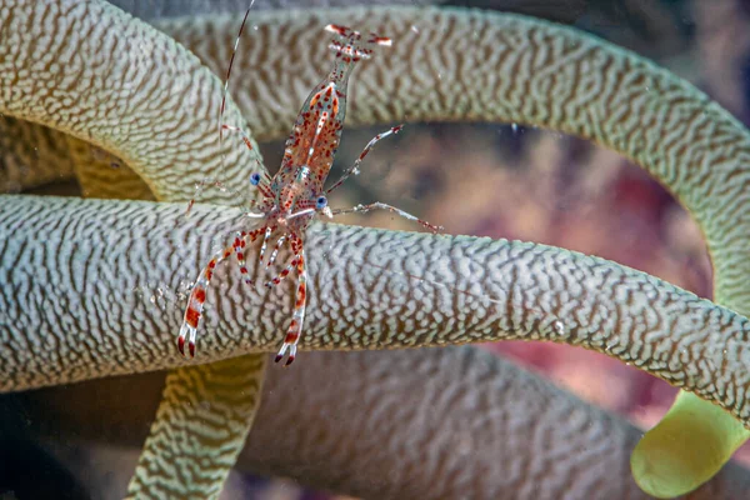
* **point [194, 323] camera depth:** 72 millimetres
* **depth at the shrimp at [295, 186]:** 87 millimetres
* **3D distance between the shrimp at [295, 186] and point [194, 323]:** 20 millimetres
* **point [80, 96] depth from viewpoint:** 76 millimetres
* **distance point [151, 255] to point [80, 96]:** 14 millimetres
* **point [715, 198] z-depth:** 91 millimetres
